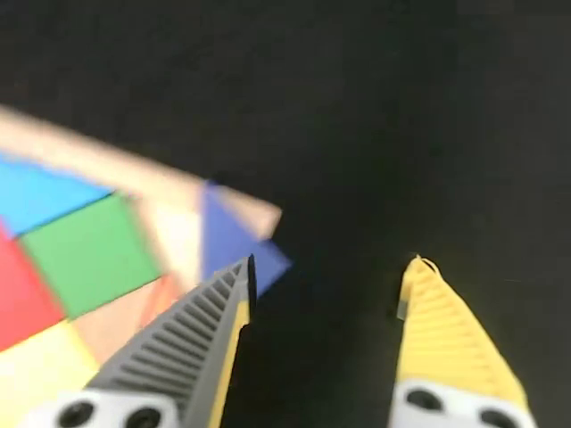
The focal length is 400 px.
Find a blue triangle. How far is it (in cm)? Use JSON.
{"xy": [228, 242], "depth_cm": 16.7}
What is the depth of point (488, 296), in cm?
23.3
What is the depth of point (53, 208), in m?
0.14
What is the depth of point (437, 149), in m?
0.20
